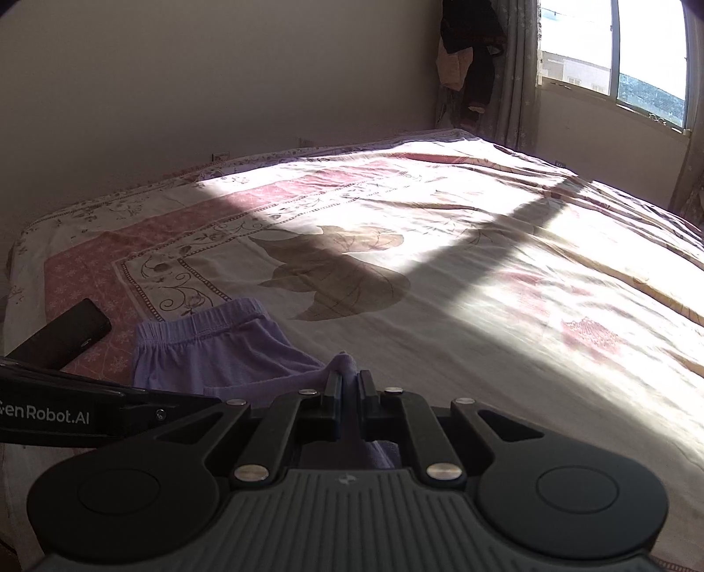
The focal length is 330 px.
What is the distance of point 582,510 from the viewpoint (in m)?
0.036

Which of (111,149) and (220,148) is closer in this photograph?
(111,149)

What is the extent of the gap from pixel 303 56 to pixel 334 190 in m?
1.309

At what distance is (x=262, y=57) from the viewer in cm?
122.0

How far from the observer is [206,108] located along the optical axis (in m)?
1.195

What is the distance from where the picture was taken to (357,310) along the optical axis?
0.302m

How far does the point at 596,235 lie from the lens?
1.670 ft

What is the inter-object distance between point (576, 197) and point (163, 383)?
1006 millimetres

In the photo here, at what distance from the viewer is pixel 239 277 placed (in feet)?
1.129

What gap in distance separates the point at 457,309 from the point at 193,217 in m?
0.431

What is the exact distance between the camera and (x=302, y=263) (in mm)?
368

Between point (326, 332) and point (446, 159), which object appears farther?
point (446, 159)

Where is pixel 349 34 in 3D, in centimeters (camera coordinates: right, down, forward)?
(1.4, -151.2, 141.9)

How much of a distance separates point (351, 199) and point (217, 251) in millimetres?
265

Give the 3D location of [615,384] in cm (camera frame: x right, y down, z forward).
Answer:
(25.1, 8.0, 22.1)

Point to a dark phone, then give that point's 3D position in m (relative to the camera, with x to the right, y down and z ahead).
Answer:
[65,335], at (-0.279, 0.036, 0.234)

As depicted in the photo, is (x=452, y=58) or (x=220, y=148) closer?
(x=220, y=148)

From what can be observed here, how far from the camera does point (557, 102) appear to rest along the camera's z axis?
1.651 m
